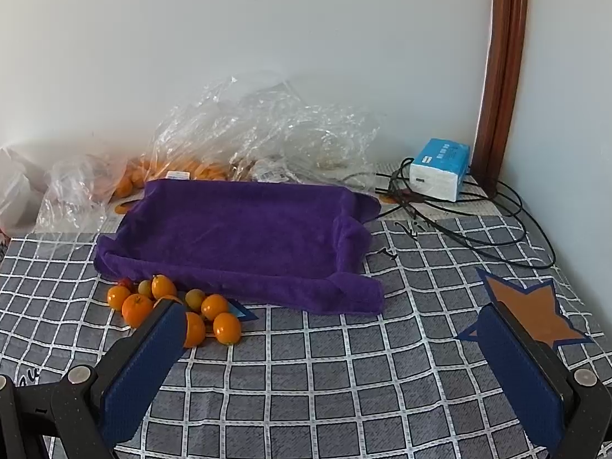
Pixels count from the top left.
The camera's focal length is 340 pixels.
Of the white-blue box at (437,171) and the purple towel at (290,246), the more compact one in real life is the white-blue box.
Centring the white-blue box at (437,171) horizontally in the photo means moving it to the left.
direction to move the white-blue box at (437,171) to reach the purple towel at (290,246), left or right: left
